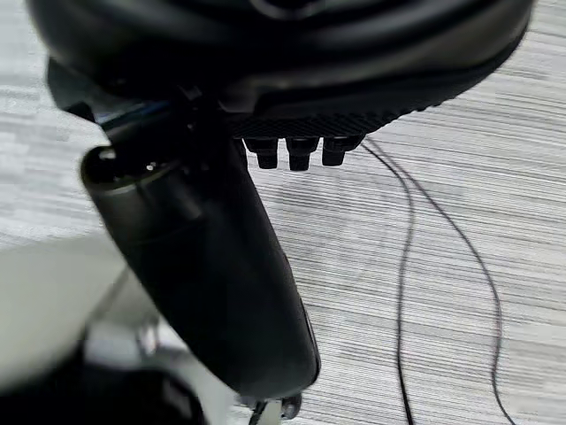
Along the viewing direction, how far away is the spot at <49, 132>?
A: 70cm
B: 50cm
A

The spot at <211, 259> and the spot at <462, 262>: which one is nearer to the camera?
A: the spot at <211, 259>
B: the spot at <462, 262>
A

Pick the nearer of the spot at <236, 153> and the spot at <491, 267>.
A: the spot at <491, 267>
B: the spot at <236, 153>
B

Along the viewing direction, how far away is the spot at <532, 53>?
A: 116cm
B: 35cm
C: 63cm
C

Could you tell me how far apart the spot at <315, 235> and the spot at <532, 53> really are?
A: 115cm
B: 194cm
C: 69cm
C

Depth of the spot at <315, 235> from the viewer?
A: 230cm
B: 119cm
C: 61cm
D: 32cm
C

